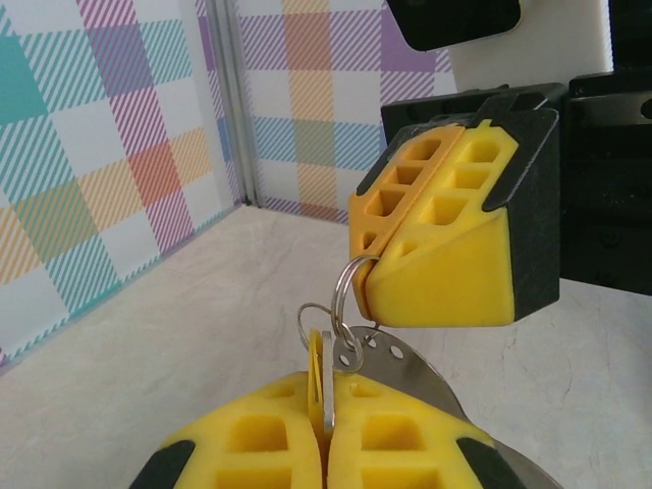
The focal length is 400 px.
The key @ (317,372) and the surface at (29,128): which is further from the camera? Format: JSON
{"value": "surface at (29,128)"}

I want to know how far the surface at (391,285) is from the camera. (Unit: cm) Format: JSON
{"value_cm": 10.0}

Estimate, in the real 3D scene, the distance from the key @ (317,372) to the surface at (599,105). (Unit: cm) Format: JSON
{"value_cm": 11.8}

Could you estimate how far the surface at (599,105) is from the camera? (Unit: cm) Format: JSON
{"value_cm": 12.1}

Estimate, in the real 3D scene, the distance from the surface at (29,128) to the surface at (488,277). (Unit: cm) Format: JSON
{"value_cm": 57.9}

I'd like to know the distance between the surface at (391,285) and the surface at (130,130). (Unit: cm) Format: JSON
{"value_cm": 62.9}

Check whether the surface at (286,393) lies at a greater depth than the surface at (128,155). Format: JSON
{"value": false}

